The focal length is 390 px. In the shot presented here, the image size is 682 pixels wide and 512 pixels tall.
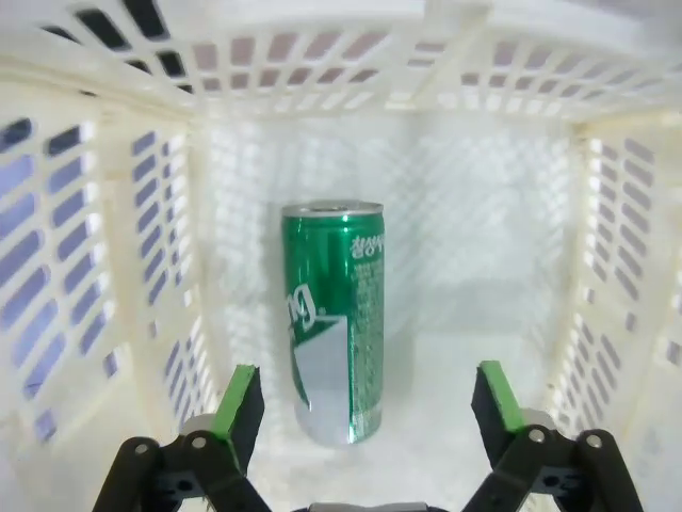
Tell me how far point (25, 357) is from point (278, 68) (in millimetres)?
121

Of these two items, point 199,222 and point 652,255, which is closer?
point 652,255

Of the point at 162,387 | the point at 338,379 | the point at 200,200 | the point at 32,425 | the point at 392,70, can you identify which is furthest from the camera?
the point at 200,200

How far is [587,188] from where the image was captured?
0.647 ft

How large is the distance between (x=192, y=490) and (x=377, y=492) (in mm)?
231

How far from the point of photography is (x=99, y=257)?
0.405 feet

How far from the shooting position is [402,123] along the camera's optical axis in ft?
0.656

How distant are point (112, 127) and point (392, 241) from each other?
0.156 meters

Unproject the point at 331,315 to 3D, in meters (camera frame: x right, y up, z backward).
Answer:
(-0.004, -0.024, -0.178)

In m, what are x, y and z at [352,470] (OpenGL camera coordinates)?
(0.009, -0.157, -0.264)

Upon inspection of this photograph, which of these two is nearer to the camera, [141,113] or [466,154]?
[141,113]

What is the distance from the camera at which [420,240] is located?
0.714 feet

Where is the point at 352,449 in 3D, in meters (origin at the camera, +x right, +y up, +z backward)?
(0.009, -0.135, -0.259)

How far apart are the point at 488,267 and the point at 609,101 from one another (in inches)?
4.71

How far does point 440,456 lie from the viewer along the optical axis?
0.848 feet

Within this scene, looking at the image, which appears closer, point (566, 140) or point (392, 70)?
point (392, 70)

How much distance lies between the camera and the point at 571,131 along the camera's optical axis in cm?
19.6

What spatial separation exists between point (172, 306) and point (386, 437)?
0.564 ft

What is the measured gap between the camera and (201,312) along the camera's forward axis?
223 millimetres

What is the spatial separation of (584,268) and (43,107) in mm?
271

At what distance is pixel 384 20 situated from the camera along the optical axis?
0.256 feet

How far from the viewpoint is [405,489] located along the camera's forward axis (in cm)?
26.8

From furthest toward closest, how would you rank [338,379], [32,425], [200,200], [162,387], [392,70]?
1. [200,200]
2. [338,379]
3. [162,387]
4. [392,70]
5. [32,425]
